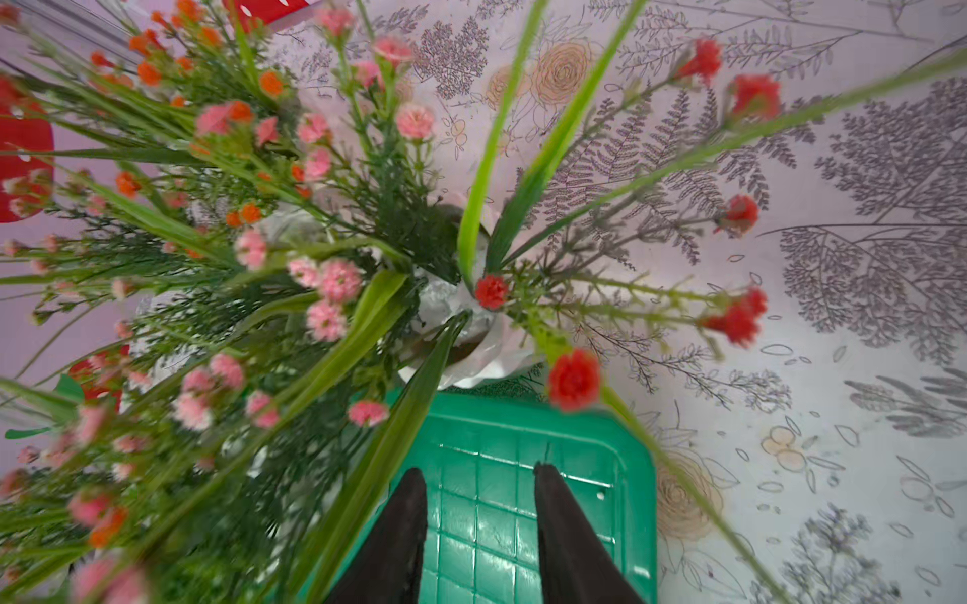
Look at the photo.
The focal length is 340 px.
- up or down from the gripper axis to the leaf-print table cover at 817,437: down
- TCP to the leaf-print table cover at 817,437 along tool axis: 5 cm
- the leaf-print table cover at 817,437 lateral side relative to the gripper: right
